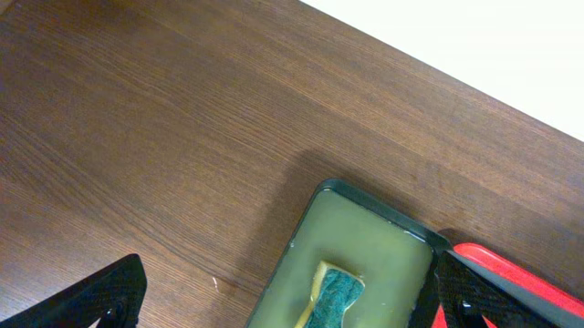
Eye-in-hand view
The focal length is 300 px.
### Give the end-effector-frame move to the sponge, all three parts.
The sponge is 0.051 metres right, 0.199 metres down and 0.168 metres forward.

